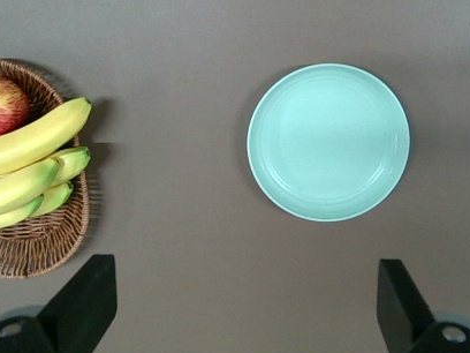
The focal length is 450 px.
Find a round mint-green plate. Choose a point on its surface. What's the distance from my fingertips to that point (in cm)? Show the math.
Where the fingertips would meet: at (247, 284), depth ≈ 16.4 cm
Round mint-green plate: at (330, 134), depth ≈ 56.3 cm
Ahead = object depth - fingertip depth = 56.3 - 16.4 = 39.9 cm
Right of the fingertips ≈ 7.9 cm
Down from the fingertips ≈ -3.9 cm
Distance = √(ahead² + right² + down²) = √(39.9² + 7.9² + (-3.9)²) = 40.9 cm
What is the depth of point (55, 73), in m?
0.552
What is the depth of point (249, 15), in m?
0.544
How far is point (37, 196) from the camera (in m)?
0.494
